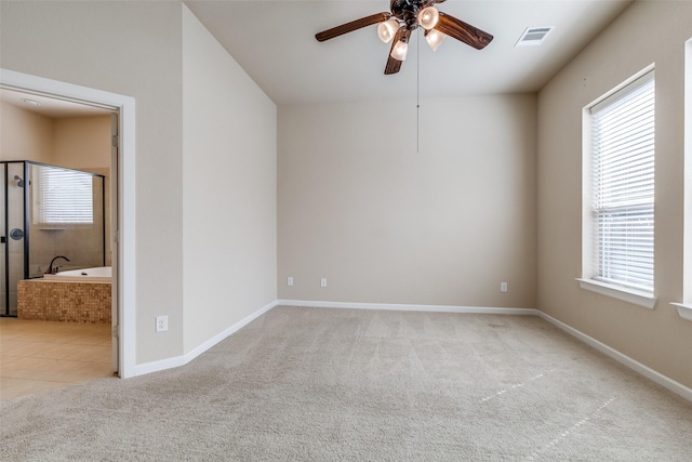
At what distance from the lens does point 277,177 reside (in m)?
4.39

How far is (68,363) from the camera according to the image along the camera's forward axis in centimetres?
248

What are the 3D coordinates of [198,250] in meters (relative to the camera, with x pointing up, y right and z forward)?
(-0.17, -1.26, 2.62)

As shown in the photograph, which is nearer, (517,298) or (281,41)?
(281,41)

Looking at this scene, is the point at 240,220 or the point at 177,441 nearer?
the point at 177,441

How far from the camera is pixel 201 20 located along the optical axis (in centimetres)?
258

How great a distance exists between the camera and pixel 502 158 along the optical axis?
396 cm

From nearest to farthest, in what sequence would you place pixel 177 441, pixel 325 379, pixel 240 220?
pixel 177 441, pixel 325 379, pixel 240 220

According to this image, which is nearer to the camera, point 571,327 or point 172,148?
point 172,148

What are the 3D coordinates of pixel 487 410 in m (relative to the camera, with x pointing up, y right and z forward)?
(-1.07, 0.84, 1.83)

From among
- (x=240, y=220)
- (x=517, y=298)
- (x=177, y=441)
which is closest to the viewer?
(x=177, y=441)

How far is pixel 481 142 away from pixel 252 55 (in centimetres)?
291

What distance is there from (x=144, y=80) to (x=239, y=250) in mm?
1740

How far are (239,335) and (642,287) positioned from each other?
351 cm

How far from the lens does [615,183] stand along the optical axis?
2.66 meters

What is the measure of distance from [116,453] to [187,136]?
209cm

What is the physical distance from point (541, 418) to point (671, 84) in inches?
90.6

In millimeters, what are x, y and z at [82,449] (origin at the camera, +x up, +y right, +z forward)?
(-1062, -1280, 1494)

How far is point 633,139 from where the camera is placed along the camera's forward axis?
2473 mm

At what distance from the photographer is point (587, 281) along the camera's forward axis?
288cm

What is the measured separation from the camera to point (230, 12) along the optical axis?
8.11 feet

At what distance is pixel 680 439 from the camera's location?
157cm

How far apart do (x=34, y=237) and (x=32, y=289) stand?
92cm
